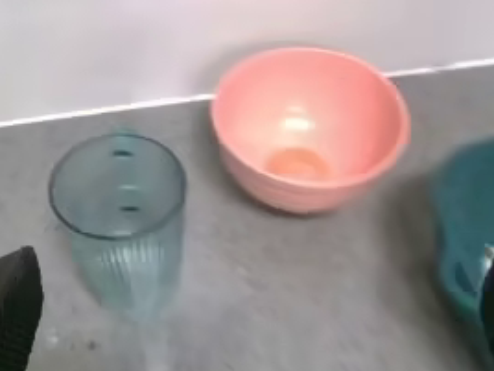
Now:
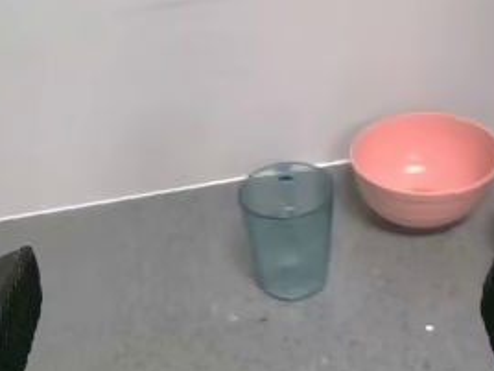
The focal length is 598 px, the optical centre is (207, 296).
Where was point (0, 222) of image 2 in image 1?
out of view
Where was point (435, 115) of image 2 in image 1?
[324, 52]
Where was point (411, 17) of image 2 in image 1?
out of view
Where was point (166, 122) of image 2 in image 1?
out of view
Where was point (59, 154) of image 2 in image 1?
out of view
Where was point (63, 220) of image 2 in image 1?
out of view
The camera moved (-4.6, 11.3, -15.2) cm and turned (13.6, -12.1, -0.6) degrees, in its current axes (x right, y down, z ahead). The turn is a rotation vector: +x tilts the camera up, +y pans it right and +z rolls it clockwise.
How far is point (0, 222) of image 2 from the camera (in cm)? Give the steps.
Match in image 1: out of view, so can't triangulate
Depth ≈ 75.6 cm
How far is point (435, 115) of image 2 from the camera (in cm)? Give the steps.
Match in image 1: (324, 52)
Lens distortion: small
Corrected for the turn = (324, 52) rotated by (-13.6, 12.1, 0.6) degrees = (452, 198)
Parallax in y = 198 − 115 = 83 px
Pixels from centre = 198 − 296 = -98 px
Depth = (focal length × move down − pixels from centre × move ahead) / parallax = (598 × 11.3 − (-98) × (-15.2)) / 83 = (6757.4 − 1489.6) / 83 = 5267.8 / 83 = 63.5 cm
